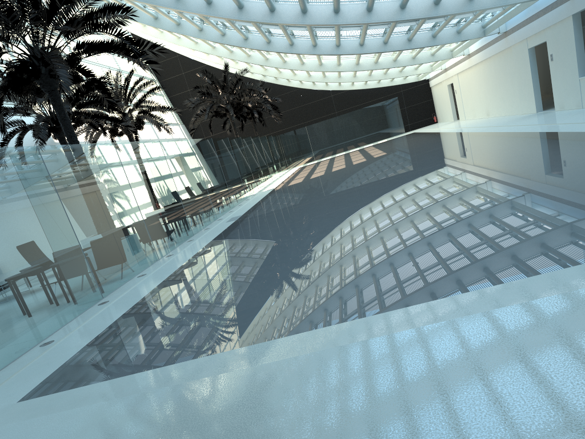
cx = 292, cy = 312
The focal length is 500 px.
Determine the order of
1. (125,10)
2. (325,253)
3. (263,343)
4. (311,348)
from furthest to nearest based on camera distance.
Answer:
(125,10)
(325,253)
(263,343)
(311,348)

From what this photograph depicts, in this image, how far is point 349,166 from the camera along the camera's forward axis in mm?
22622

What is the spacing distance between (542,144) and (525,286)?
8.53m

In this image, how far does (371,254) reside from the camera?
6.23 metres

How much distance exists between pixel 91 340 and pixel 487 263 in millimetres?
4773

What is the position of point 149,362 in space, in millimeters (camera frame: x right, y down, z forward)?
(-1386, 488, 4824)

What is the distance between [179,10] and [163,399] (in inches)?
595

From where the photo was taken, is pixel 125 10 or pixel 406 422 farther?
pixel 125 10

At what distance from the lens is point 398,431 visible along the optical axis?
8.19ft

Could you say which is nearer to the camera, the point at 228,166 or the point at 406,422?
the point at 406,422

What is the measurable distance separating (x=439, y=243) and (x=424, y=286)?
1.41 meters

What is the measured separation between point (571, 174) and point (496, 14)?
46.1 feet

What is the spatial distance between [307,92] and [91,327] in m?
35.9

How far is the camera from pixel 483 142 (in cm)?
1501

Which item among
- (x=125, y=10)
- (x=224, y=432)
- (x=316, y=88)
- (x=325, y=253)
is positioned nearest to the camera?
(x=224, y=432)

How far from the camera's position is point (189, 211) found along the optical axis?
14.2 m

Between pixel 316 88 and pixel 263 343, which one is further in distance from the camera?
pixel 316 88

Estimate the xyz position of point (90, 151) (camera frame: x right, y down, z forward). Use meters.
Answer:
(-3.86, -3.07, 9.53)

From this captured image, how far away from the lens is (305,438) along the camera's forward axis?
8.83ft

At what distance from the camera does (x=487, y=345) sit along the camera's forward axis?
3.05 m

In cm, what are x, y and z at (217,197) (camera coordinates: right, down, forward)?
(-260, -401, 1740)

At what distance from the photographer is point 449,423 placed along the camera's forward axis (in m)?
2.44

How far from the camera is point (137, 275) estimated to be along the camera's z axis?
10.1 metres
